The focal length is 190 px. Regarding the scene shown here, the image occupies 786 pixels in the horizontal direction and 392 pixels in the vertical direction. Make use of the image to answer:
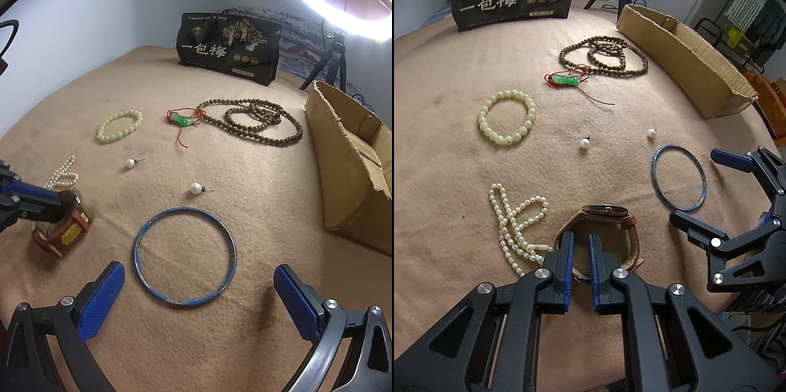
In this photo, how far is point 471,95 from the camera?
0.144 m

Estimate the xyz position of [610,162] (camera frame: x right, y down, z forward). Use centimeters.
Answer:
(1.7, -2.8, 15.5)

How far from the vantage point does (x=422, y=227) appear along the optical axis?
10.3cm

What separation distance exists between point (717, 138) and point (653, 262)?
0.194 meters

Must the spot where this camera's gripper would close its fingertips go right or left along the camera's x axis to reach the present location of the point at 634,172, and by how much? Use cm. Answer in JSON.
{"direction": "right", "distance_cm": 4.6}

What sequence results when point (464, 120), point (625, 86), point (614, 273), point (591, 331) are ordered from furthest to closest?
point (625, 86)
point (464, 120)
point (591, 331)
point (614, 273)

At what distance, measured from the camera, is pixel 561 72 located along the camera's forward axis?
176mm

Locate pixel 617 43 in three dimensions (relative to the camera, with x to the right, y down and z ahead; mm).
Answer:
(50, -249, 227)

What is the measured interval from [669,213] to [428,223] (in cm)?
20.6

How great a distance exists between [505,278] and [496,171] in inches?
3.23

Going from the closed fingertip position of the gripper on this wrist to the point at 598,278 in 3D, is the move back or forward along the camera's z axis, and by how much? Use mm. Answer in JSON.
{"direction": "back", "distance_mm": 55}

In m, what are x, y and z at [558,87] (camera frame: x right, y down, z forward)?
(-0.032, -0.111, 0.167)

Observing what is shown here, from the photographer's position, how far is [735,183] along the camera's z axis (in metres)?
0.191

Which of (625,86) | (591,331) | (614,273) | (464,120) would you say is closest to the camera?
(614,273)

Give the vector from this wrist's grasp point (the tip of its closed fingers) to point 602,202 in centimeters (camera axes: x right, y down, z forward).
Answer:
(1.8, -2.6, 1.3)

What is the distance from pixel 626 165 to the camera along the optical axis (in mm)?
157

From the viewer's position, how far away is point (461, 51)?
16.3 centimetres

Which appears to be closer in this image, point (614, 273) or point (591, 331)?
point (614, 273)

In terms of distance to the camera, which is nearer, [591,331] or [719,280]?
[719,280]

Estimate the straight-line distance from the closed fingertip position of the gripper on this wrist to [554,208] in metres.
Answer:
0.029

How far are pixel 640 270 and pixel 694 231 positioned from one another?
5.2cm

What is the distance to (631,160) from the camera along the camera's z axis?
0.160m

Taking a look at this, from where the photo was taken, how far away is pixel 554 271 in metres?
0.083

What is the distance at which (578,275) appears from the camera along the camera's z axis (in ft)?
0.381

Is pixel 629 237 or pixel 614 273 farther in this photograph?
pixel 629 237

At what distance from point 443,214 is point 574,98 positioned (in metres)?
0.160

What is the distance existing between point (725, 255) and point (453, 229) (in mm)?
199
